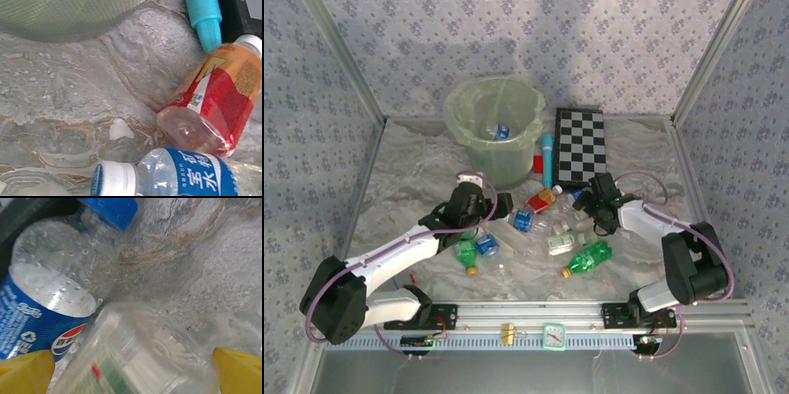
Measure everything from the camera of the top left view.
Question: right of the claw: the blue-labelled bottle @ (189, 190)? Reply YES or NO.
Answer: YES

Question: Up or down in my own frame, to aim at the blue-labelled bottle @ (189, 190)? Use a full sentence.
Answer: Per the wrist feed, pointing the jaws at the blue-labelled bottle @ (189, 190) needs a move down.

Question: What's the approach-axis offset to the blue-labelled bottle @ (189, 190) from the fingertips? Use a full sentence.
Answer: The forward distance from the fingertips along the gripper's pointing direction to the blue-labelled bottle @ (189, 190) is 53 millimeters.

